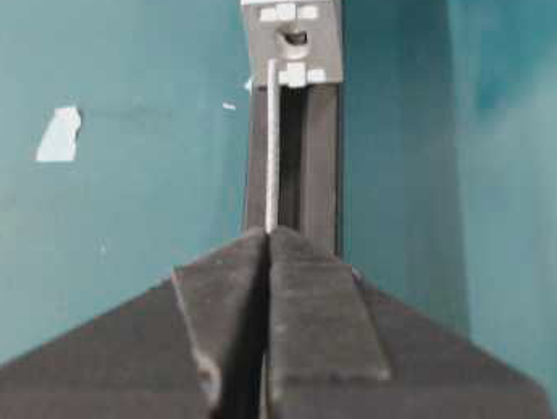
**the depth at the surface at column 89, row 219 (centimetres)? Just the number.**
26.6

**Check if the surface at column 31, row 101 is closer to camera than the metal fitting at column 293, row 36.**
no

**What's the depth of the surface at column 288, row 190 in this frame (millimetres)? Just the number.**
224

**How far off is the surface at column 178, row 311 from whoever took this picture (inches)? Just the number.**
4.2

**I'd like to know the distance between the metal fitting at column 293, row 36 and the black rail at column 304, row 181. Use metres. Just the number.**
0.032

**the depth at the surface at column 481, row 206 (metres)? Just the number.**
0.255

